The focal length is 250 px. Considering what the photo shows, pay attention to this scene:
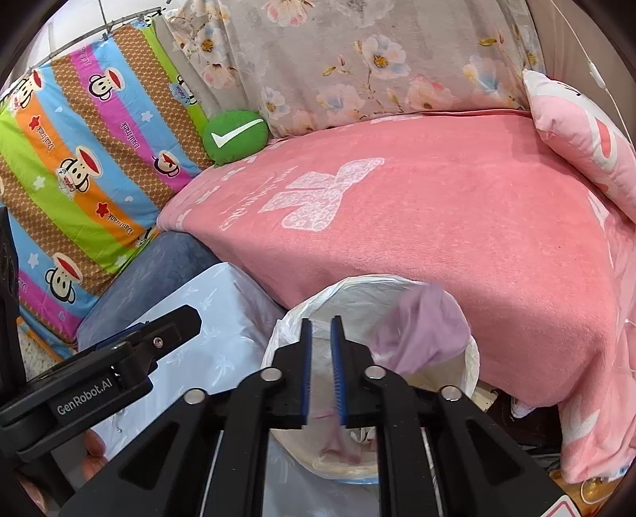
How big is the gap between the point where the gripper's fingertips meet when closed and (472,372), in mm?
169

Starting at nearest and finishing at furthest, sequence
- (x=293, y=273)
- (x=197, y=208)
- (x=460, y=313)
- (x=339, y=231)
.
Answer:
1. (x=460, y=313)
2. (x=339, y=231)
3. (x=293, y=273)
4. (x=197, y=208)

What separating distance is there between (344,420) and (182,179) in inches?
51.50

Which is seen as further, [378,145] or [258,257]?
[378,145]

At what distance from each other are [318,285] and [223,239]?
29.9 cm

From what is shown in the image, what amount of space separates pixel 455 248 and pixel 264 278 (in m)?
0.422

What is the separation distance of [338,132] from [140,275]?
0.931 metres

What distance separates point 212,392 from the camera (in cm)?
29.4

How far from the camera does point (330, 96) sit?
2.654 feet

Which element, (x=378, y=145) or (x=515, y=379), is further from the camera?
(x=378, y=145)

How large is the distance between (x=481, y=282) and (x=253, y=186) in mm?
664

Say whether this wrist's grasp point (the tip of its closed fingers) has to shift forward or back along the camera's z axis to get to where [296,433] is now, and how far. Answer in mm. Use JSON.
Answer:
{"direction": "forward", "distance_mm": 96}

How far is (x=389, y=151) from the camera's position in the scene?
0.537 metres

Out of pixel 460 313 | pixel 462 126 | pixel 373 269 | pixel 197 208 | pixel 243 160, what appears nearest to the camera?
pixel 460 313

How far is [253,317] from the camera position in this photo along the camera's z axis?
1.376 feet

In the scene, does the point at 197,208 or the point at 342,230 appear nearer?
the point at 342,230

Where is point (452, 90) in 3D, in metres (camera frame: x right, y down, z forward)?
(0.420, -0.559, 0.544)

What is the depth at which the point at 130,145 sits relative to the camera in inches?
30.10

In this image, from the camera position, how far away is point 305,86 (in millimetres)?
806

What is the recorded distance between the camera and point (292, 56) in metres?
0.697

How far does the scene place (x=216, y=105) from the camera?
1.046 meters

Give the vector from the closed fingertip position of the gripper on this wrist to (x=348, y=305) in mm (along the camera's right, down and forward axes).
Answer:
(41, 19, 226)

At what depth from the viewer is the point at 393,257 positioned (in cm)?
30.7

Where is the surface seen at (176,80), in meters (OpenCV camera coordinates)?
(-0.739, -0.968, 0.828)

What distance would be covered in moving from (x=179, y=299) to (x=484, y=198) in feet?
2.097

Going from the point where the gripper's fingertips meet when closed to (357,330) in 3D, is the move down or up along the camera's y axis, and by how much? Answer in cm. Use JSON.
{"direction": "down", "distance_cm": 6.4}

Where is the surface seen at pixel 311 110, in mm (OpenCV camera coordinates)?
(-37, -688, 921)
